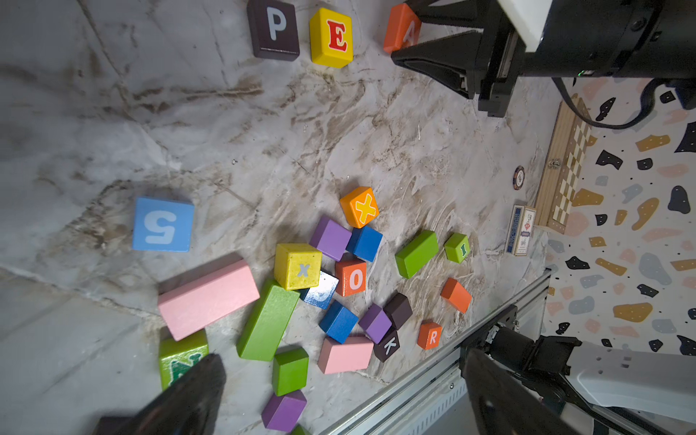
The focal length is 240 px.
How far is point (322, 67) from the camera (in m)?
0.209
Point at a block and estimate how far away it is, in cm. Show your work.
Pixel: (163, 225)
Edges: (160, 251), (165, 200)
Size in the image = sqrt((165 - 160)^2 + (251 - 200)^2) = 51 px
Real size: about 3.0 cm
Distance = focal length * real size / size in the image = 240 * 3.0 / 51 = 14.1 cm
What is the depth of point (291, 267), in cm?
19.0
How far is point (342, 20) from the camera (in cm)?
19.1
